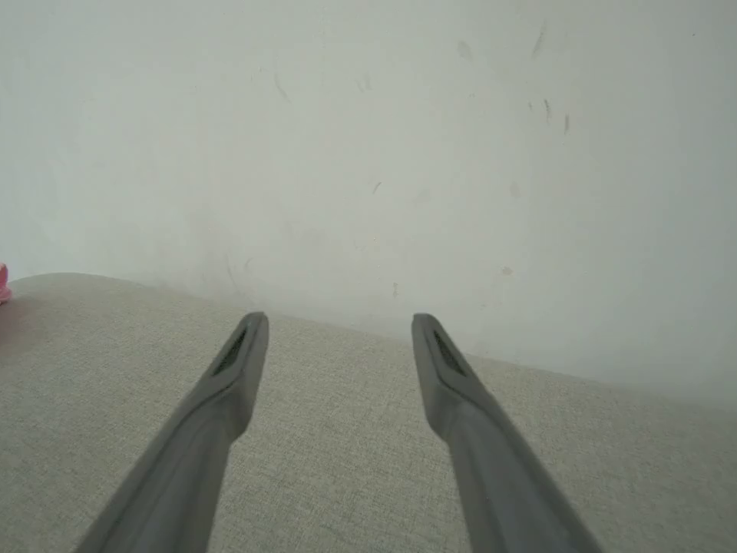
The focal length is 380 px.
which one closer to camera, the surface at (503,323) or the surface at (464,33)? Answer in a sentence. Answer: The surface at (464,33) is closer to the camera.
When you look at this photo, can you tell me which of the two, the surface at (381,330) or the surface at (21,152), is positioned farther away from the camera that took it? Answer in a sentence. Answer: The surface at (21,152) sits farther back.
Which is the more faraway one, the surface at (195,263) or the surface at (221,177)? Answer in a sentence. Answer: The surface at (195,263) is further away.
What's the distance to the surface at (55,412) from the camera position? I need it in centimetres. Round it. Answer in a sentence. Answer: The camera is 24 centimeters from the surface at (55,412).
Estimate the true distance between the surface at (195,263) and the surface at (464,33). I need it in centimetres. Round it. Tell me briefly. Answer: About 49 centimeters.
